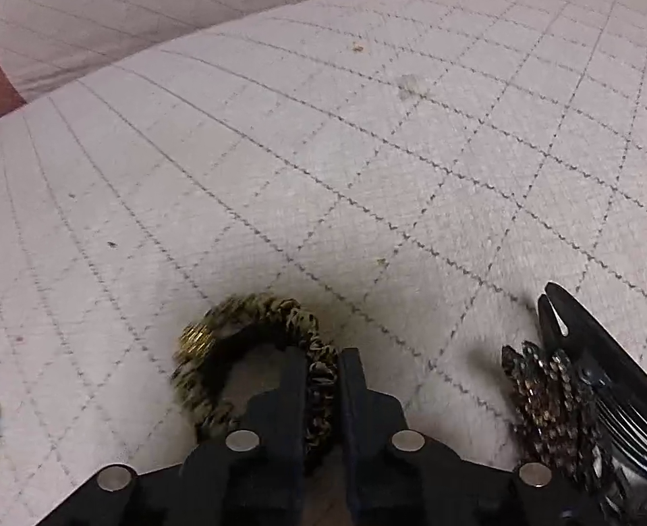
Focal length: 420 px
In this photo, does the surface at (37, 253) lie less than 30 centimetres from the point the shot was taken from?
yes

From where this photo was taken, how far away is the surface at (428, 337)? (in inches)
5.3 inches

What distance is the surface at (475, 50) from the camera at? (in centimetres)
20.2 centimetres

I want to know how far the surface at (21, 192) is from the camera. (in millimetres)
241 millimetres

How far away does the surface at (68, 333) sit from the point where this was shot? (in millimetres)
168 millimetres

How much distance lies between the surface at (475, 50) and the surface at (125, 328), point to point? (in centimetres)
23.1 centimetres

